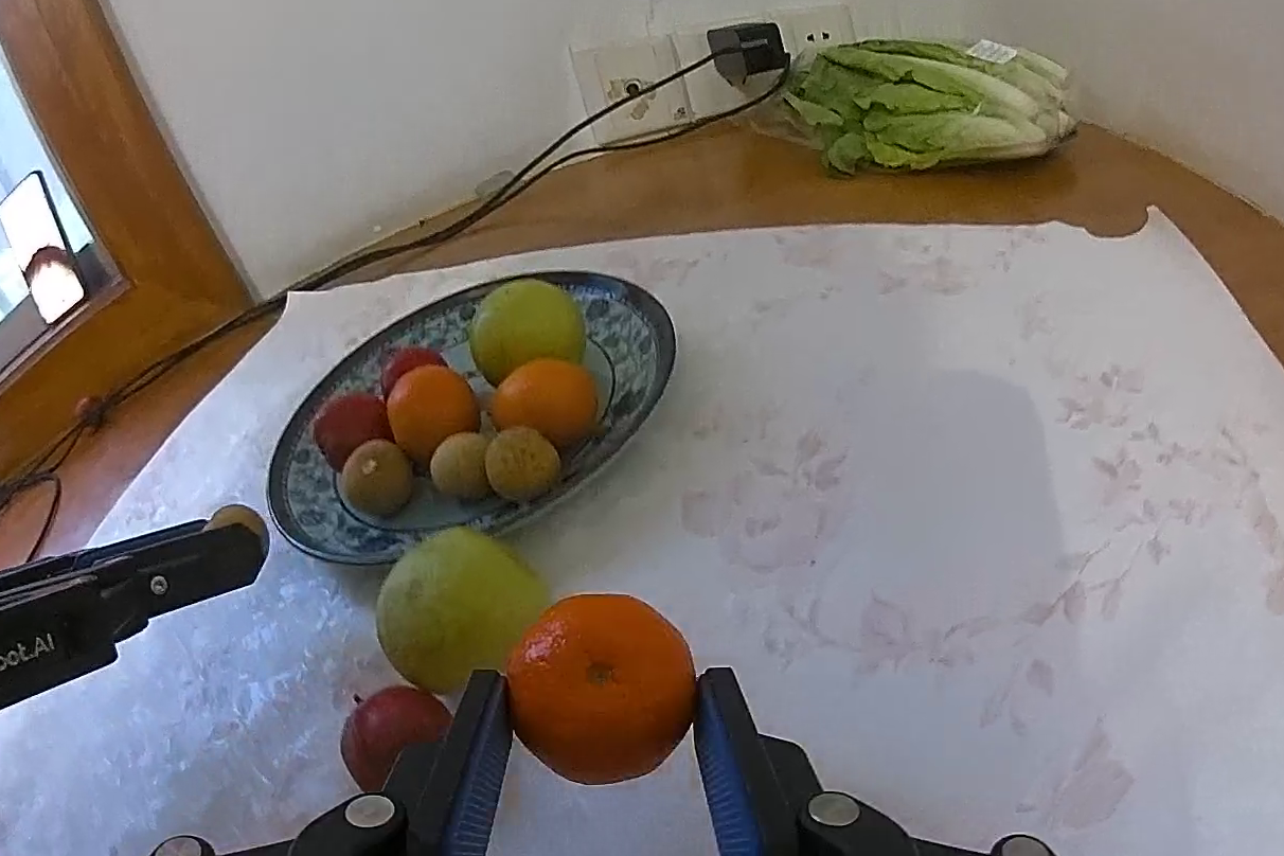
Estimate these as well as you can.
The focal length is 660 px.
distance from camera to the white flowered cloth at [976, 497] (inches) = 6.8
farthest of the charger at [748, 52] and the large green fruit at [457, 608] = charger
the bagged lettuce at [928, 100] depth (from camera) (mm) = 320
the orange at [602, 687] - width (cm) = 3.3
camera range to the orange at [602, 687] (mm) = 109
